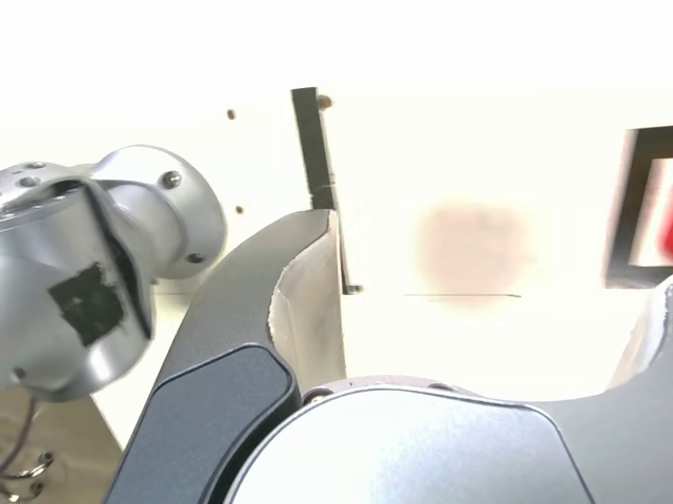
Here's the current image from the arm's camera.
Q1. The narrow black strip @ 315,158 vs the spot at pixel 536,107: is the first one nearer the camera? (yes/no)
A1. No.

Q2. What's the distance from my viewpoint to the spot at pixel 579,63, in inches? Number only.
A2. 8.5

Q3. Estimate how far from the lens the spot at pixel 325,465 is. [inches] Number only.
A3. 2.1

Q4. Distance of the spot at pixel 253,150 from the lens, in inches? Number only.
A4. 10.7

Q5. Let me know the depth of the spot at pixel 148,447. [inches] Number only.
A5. 2.4

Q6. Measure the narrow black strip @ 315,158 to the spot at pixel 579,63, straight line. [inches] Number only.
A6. 6.1

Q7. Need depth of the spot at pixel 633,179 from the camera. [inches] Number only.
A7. 9.3

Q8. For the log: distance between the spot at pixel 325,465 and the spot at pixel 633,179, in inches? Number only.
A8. 10.4

